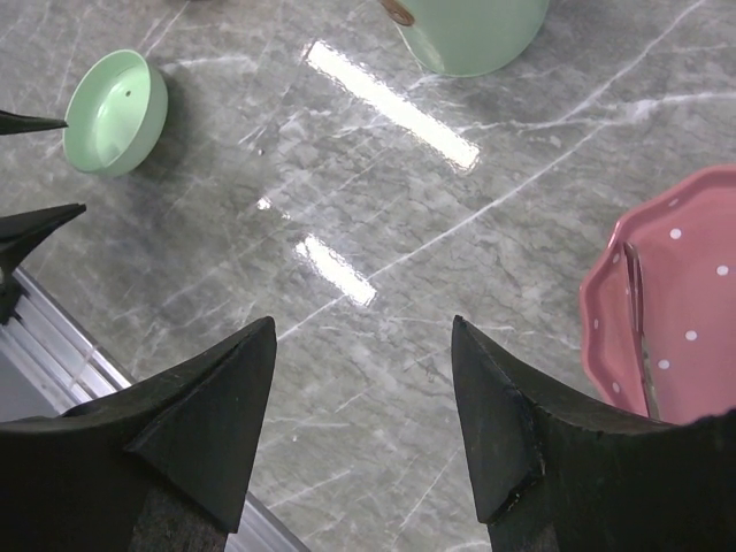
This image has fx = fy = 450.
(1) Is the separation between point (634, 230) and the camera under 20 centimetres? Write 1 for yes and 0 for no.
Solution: 0
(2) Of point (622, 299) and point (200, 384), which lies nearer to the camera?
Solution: point (200, 384)
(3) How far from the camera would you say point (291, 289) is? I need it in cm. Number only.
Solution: 37.9
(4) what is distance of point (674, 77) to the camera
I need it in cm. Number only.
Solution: 28.6
